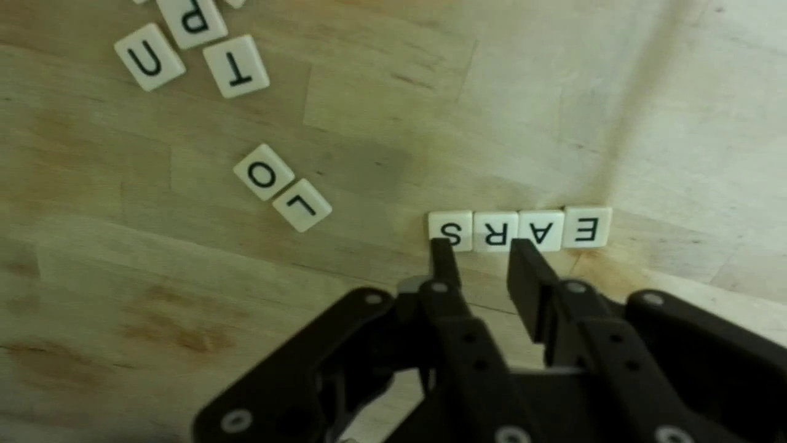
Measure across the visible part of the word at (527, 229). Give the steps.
Physical size ≈ 7.5 cm
Edges: (428, 233), (609, 227)
Size in the image = √((609 − 428)² + (233 − 227)²) = 181 px
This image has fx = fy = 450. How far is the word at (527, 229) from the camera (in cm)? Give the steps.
Depth = focal length × physical size ÷ size in the image = 450 × 7.5 ÷ 181 = 18.6 cm
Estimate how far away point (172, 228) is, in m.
0.21
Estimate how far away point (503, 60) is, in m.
0.16
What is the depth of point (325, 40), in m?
0.16
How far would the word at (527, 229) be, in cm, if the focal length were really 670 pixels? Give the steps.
Depth = focal length × physical size ÷ size in the image = 670 × 7.5 ÷ 181 = 27.8 cm
